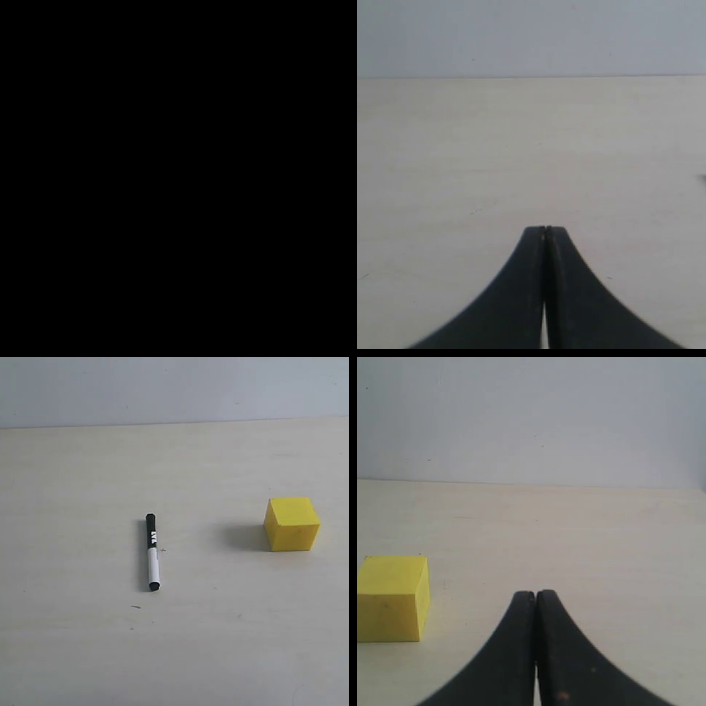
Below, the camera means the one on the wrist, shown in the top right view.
foreground pick, the surface at (640, 31) vs the surface at (656, 335): The surface at (656, 335)
front-most of the surface at (547, 131), the surface at (705, 270): The surface at (705, 270)
the surface at (690, 73) distance from lens: 0.687 m
depth of the surface at (382, 60): 0.615 m
